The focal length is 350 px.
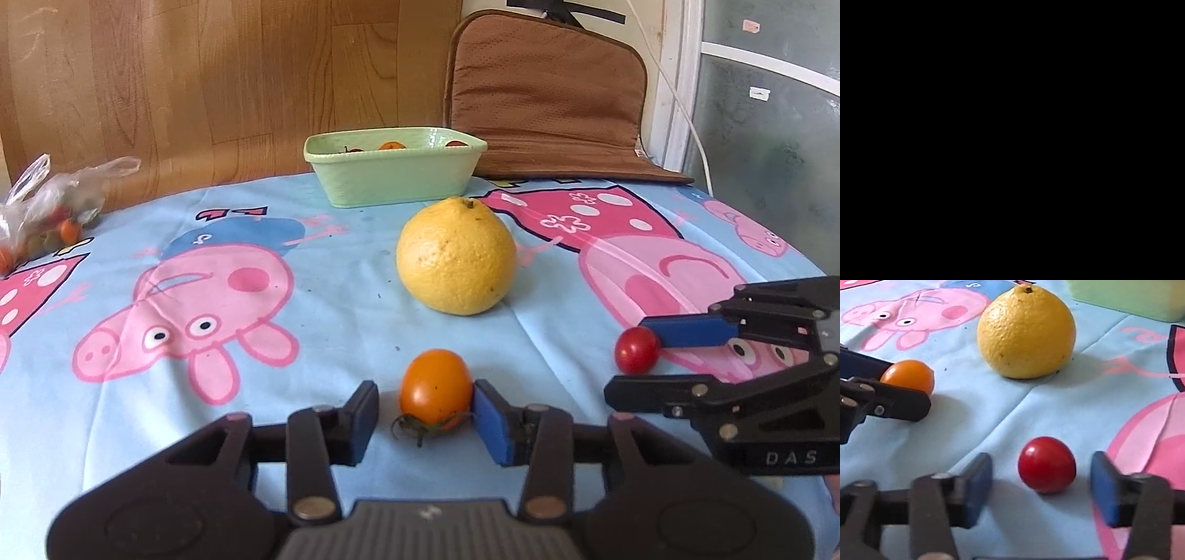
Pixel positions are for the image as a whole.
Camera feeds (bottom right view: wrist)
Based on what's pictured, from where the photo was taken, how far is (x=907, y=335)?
305 millimetres

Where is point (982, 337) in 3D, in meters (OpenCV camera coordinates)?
(-0.020, -0.054, 0.226)

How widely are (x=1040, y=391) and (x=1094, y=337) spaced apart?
9.9 centimetres

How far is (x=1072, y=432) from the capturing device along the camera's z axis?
19.1 centimetres

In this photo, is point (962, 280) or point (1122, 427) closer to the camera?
point (1122, 427)

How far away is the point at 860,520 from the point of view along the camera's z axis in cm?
7.3

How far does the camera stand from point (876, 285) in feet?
1.508

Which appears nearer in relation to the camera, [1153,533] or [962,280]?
[1153,533]

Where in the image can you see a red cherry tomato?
(1047,464)

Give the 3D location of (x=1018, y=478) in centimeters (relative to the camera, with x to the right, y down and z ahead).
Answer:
(0.3, 2.8, 16.7)

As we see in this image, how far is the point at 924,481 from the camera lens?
9.5cm

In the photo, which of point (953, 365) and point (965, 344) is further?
point (965, 344)

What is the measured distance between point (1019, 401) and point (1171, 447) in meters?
0.095

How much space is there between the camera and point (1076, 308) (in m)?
0.354

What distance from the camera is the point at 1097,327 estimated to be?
0.308 meters

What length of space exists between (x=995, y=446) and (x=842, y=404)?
8.2 cm

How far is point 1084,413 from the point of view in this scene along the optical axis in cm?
20.3

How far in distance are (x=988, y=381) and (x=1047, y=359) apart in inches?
1.74
